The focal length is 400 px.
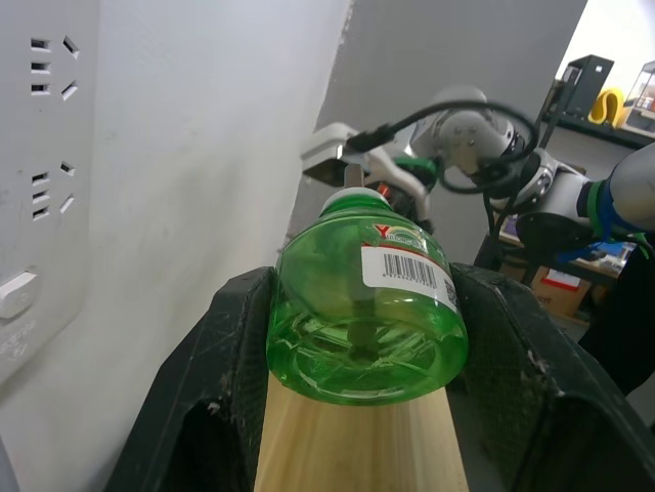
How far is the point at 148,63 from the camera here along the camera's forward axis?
222 mm

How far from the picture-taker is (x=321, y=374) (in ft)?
0.28

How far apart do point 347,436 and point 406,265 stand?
359mm

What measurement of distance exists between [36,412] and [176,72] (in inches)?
8.45

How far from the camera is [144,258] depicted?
29.6 cm

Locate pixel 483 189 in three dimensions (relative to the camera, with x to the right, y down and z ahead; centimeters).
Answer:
(14.5, -4.8, 36.6)

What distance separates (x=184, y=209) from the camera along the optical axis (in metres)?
0.33

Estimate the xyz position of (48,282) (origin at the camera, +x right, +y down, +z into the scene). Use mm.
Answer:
(-106, 16, 155)

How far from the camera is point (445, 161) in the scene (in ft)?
1.15

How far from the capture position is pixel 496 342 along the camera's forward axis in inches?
2.76

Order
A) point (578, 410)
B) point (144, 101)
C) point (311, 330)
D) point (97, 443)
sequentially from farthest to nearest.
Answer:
point (97, 443), point (144, 101), point (311, 330), point (578, 410)

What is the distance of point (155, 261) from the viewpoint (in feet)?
1.03

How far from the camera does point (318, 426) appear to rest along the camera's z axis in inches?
15.46

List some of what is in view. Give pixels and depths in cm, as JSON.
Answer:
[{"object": "barcode label", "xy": [406, 271], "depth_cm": 8.0}]

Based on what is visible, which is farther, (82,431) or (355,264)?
(82,431)

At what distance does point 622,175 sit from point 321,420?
1.131 feet

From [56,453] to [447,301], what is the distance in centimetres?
28.6

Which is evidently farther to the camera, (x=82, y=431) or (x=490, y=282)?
(x=82, y=431)
